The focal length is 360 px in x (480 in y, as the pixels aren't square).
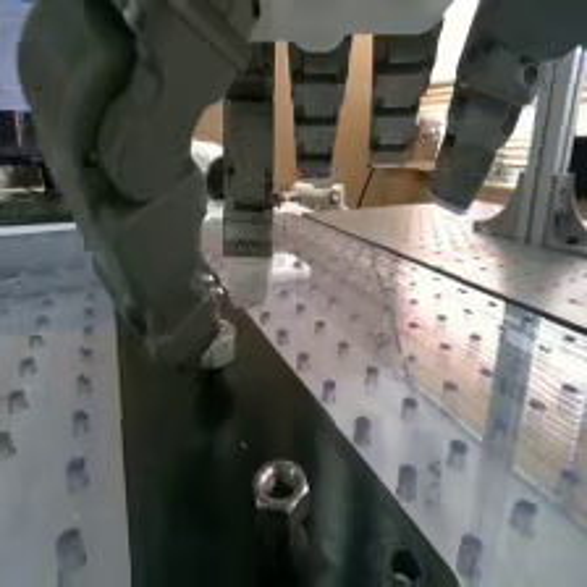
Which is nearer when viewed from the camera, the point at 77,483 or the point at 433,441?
the point at 77,483

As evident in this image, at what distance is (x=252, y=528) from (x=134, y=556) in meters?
0.03

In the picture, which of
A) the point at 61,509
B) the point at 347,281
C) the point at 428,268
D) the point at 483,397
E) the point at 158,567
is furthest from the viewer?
the point at 428,268

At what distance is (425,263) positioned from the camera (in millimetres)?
332

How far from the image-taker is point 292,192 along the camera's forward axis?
8.997ft

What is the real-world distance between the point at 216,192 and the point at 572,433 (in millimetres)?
1014

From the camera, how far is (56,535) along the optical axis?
0.322ft

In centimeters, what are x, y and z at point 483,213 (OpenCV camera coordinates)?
(30.8, -9.8, 59.1)

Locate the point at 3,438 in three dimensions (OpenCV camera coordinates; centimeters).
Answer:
(-10.6, 4.0, 12.8)

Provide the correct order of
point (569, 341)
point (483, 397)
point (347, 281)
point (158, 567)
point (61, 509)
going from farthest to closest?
point (347, 281) > point (569, 341) > point (483, 397) > point (61, 509) > point (158, 567)

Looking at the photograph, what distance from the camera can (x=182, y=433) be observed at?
4.79 inches

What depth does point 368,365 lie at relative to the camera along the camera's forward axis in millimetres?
176

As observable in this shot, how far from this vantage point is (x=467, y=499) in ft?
0.36

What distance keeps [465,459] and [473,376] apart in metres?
0.05

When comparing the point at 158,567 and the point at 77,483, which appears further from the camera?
the point at 77,483

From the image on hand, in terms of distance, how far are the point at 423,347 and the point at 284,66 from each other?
2.83m

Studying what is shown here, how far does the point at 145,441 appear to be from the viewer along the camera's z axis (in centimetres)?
11.8

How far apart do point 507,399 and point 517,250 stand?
27.4 centimetres

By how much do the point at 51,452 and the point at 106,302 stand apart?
0.400ft

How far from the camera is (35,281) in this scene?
0.867ft

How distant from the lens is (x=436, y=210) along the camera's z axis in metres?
0.59

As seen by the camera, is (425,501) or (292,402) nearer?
(425,501)

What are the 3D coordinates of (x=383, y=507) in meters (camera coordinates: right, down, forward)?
(0.024, 0.045, 0.099)
